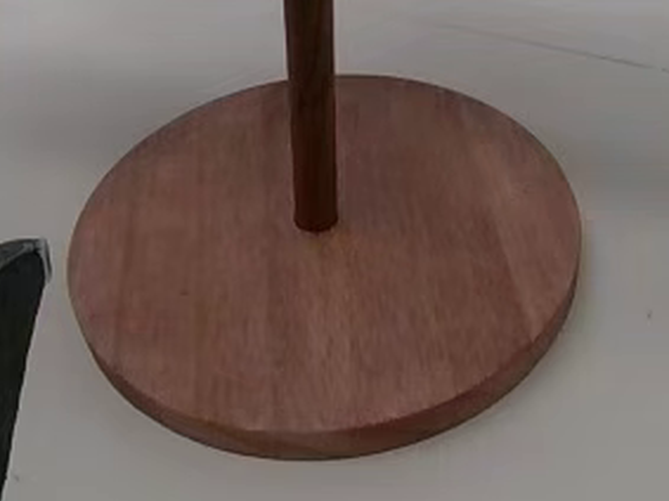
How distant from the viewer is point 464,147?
0.278m

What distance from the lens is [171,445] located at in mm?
223

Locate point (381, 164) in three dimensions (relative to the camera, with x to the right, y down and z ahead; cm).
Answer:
(1.4, -2.5, 27.4)

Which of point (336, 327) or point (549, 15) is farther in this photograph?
point (549, 15)

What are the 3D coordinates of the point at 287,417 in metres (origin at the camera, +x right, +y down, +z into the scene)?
(-0.011, 0.038, 0.215)

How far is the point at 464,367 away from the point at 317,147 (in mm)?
64

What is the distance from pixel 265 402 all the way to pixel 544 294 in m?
0.074

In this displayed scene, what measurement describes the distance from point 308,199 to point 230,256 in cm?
2.6

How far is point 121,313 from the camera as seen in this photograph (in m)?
0.240

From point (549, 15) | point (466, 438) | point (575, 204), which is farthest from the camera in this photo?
point (549, 15)

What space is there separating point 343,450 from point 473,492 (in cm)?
3.0

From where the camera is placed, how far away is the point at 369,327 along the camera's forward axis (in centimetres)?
23.1

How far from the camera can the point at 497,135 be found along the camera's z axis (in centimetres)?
28.1

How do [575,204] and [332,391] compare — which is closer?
[332,391]

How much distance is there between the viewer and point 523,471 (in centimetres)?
21.1

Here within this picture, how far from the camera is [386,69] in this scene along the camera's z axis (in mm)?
325

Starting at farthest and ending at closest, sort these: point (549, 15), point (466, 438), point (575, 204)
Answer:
1. point (549, 15)
2. point (575, 204)
3. point (466, 438)

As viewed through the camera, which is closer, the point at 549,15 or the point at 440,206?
the point at 440,206

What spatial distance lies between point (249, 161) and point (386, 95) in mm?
53

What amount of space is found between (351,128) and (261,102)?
0.033 meters

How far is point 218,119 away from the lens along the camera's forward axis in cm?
29.5

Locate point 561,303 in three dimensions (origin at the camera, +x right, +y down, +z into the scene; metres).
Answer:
(0.055, 0.013, 0.233)

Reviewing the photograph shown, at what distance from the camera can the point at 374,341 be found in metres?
0.228
